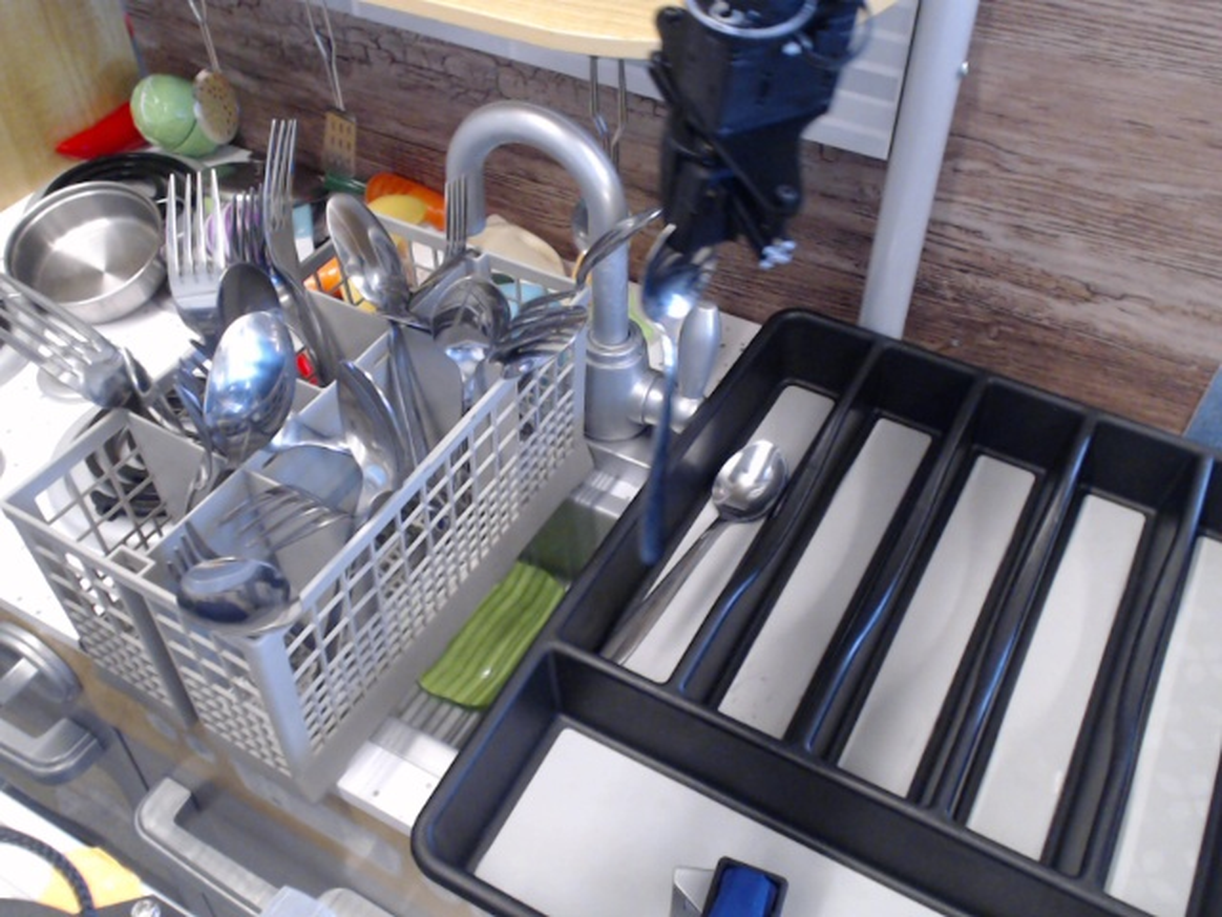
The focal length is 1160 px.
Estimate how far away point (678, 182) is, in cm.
43.5
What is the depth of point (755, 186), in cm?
38.0
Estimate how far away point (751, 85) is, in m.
0.37
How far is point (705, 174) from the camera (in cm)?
40.1
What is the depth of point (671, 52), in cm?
40.8
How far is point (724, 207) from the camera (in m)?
0.41
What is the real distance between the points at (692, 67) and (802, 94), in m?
0.04
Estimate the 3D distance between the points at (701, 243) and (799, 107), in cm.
6.9
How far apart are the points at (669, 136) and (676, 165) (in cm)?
1.2
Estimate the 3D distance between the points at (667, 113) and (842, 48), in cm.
6.8
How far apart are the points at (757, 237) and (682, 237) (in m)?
0.05
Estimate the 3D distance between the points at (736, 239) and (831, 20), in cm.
10.2
